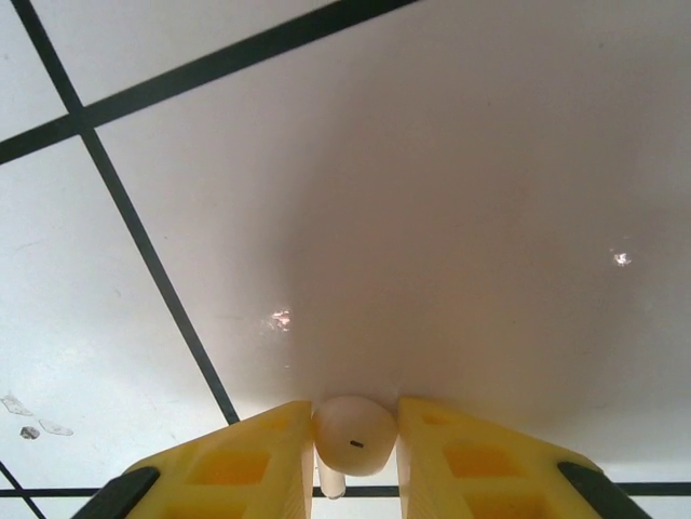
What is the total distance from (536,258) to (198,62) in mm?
65

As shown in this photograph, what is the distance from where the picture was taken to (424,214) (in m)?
0.073

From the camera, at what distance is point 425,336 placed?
0.272ft

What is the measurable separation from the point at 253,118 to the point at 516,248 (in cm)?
5.0

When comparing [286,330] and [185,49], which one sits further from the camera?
[286,330]

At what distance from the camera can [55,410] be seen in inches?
4.82

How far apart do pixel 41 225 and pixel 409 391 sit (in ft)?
0.290

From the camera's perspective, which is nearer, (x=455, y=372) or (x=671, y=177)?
(x=671, y=177)

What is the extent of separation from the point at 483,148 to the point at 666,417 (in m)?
0.061

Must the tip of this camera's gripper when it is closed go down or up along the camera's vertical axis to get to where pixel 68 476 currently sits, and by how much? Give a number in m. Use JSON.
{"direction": "down", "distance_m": 0.034}

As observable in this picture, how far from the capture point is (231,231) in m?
0.083

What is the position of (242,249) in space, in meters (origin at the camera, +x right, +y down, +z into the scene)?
(-0.020, -0.003, 0.084)

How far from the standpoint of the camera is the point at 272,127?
0.072m

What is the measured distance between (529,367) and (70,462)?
0.138 m

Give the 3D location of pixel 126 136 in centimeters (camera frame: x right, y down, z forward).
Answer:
(-4.1, -2.4, 7.9)

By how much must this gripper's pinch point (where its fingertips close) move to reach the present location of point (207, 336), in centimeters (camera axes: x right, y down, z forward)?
(-3.3, -1.8, 0.3)

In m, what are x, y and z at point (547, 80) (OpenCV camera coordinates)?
(0.029, -0.026, 0.060)

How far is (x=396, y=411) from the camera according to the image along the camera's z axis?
9.3cm

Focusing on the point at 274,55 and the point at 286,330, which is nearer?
the point at 274,55

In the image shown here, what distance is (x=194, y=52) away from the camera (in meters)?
0.070

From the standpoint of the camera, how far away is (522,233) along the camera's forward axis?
70 mm

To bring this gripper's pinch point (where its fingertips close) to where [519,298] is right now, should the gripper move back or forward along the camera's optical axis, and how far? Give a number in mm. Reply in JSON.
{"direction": "back", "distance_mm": 18}

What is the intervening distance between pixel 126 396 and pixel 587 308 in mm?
110

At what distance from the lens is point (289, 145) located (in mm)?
73

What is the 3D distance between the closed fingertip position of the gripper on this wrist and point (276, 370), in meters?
0.021
